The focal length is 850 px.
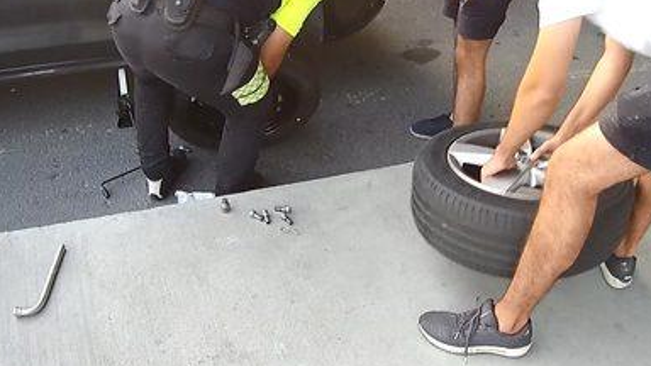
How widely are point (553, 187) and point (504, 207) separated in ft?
0.81

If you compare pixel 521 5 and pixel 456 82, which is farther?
pixel 521 5

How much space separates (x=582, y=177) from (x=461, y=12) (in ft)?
5.20

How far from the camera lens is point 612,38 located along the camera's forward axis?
222 cm

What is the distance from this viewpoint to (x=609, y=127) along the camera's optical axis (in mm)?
2092

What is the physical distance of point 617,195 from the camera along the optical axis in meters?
2.44

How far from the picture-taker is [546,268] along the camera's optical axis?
7.38ft

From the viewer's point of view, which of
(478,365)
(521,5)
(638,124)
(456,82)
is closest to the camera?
(638,124)

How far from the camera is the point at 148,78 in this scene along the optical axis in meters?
3.33

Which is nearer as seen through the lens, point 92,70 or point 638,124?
point 638,124

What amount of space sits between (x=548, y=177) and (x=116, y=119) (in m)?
2.70

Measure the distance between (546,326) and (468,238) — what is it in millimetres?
366

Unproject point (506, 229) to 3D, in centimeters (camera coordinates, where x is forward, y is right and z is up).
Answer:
(241, 52, -13)

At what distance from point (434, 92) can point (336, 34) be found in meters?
0.61

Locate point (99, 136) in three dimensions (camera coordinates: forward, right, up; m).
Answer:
(4.21, -1.11, 0.23)

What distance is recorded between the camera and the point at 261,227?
9.55 feet

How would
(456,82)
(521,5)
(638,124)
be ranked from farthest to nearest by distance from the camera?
(521,5) > (456,82) > (638,124)

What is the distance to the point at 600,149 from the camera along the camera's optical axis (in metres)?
2.11

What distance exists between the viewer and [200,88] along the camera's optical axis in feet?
10.1

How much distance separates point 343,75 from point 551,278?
2.55m

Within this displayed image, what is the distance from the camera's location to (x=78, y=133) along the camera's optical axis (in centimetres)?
424

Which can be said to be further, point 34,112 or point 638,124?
point 34,112

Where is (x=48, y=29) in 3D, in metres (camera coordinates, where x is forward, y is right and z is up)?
(4.01, -1.30, 0.72)
